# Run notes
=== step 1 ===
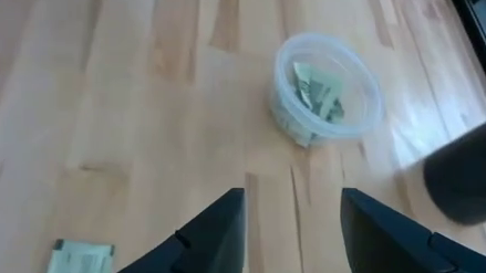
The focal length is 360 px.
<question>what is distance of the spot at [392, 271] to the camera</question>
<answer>about 7.1 centimeters</answer>
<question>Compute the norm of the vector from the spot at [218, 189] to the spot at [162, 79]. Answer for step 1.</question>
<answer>about 10.7 centimeters</answer>
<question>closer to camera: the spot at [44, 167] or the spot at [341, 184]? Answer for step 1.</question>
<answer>the spot at [44, 167]</answer>
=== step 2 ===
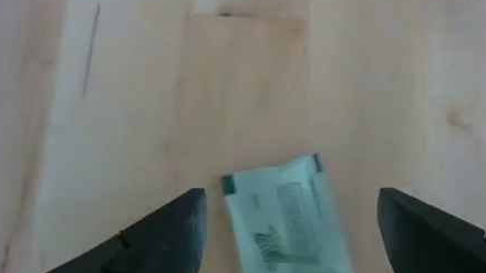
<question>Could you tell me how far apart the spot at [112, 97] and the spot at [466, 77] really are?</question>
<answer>about 12.6 centimeters</answer>
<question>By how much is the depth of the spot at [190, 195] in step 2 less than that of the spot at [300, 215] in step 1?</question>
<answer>19.4 centimeters</answer>
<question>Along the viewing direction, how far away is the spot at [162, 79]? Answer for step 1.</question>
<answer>about 31.1 centimeters</answer>
